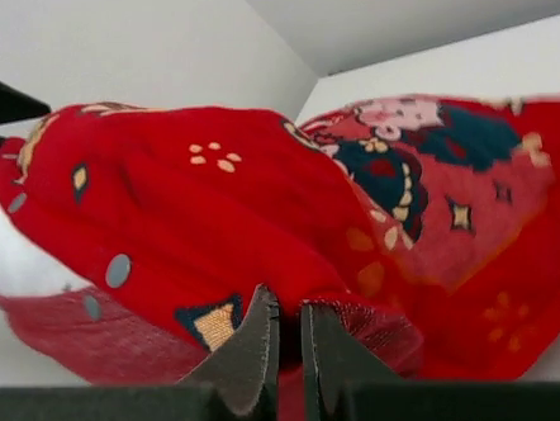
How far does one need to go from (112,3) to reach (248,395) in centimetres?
98.5

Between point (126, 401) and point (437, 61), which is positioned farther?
point (437, 61)

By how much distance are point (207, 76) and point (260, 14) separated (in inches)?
7.54

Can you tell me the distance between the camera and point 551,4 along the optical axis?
72.1 cm

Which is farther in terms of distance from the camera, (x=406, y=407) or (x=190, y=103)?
(x=190, y=103)

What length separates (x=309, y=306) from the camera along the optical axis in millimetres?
121

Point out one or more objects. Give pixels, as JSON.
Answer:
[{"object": "pillowcase hem", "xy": [269, 189]}]

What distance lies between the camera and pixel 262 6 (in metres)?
1.053

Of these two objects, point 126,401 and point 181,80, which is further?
point 181,80

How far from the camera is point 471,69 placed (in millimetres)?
701

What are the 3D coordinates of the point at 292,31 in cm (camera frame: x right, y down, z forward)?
(2.6, -38.6, 107.8)

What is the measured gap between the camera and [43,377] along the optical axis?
0.847 m

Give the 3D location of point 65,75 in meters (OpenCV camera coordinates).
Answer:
(-0.372, -0.234, 0.876)

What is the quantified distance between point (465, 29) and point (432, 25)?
0.060m

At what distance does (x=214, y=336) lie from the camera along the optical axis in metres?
0.165

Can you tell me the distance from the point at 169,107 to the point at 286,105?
0.272 meters

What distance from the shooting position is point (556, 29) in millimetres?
619

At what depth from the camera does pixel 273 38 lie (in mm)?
1094
